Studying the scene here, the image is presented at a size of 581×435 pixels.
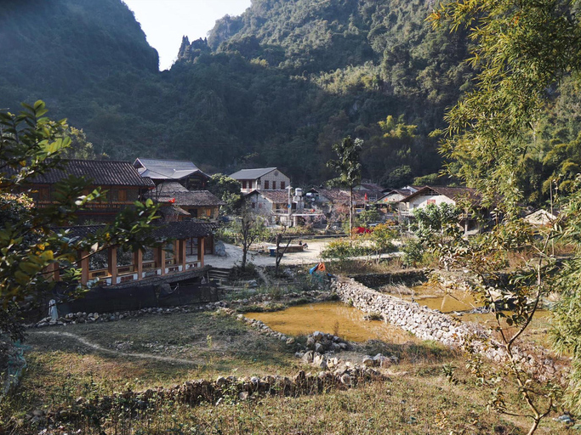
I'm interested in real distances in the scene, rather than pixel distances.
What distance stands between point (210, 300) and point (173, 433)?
10.5 m

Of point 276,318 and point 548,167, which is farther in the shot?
point 548,167

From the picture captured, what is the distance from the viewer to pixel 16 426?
4.65 meters

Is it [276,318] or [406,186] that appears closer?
[276,318]

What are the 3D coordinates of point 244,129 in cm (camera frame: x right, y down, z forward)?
(-908, -1734, 7637)

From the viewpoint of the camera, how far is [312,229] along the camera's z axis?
34299 millimetres

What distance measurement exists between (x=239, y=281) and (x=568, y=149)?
29626 millimetres

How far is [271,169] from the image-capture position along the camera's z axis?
1869 inches

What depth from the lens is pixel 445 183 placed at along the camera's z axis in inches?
2343

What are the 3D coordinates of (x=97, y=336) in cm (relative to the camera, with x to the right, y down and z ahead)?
(-523, 323, 1037)

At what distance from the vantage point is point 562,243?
3.86m

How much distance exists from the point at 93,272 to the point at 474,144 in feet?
46.9

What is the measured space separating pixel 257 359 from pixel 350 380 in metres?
2.55

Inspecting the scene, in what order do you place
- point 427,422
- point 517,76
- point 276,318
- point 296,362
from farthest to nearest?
1. point 276,318
2. point 296,362
3. point 427,422
4. point 517,76

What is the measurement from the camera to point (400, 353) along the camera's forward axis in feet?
32.5

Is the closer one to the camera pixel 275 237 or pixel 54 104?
pixel 275 237

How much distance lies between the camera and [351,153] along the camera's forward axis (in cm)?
2784

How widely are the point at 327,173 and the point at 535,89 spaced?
58168 mm

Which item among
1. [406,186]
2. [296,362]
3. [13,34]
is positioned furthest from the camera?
[13,34]

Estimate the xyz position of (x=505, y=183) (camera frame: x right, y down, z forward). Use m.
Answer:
(2.10, -0.34, 3.88)

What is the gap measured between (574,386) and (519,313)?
2.64 feet

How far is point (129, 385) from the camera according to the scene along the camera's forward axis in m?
6.16

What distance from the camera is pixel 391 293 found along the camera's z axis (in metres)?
17.8
